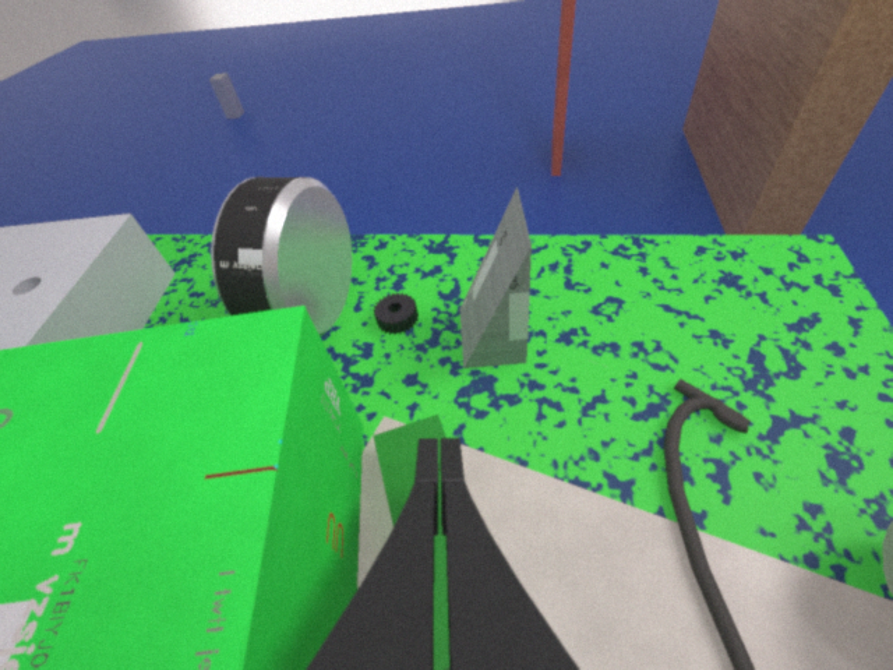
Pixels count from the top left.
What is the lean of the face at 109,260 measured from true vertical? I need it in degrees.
Around 0 degrees.
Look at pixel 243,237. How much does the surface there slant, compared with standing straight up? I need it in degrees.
Around 53 degrees.
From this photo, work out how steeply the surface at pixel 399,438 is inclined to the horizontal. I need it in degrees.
Around 0 degrees.
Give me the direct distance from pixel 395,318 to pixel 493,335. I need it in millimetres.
Around 62 mm.
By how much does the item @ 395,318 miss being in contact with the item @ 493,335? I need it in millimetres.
Around 24 mm.
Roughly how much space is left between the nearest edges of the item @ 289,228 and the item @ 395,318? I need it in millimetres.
Around 22 mm.
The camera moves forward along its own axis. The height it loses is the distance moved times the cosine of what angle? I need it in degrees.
Around 42 degrees.
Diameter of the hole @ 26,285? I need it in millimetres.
Around 14 mm.
